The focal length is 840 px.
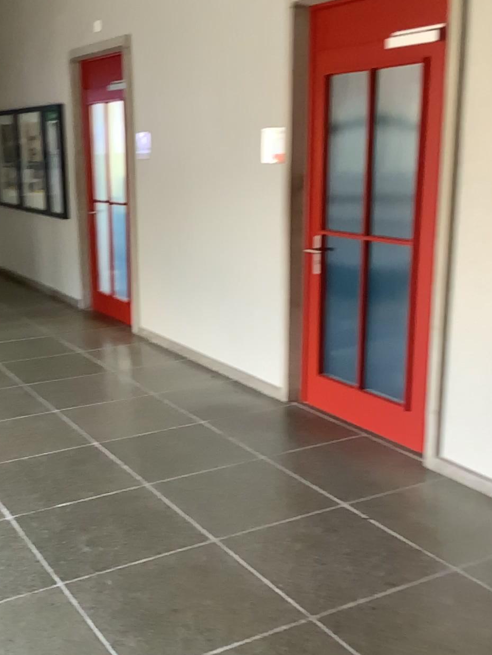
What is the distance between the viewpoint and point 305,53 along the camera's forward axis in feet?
15.5

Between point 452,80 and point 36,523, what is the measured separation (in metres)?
2.74

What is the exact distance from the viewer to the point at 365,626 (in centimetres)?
288

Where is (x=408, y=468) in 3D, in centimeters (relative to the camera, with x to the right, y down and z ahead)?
(82, 71, 427)

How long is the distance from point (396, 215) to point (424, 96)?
0.66 metres

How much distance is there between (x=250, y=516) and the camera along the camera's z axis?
12.3 feet

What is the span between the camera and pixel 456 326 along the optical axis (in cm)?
409

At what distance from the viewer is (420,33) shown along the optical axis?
4.21m

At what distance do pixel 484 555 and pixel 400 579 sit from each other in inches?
16.1

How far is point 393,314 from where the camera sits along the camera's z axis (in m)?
4.65

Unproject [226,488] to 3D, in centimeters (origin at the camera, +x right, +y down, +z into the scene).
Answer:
(-9, 78, 404)

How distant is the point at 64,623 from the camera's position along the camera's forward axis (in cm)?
288

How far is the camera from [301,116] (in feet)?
15.8

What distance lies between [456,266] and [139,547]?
1969 mm

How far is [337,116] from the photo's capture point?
4.75 m

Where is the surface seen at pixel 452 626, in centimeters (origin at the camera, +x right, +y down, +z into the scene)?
(70, 102, 290)
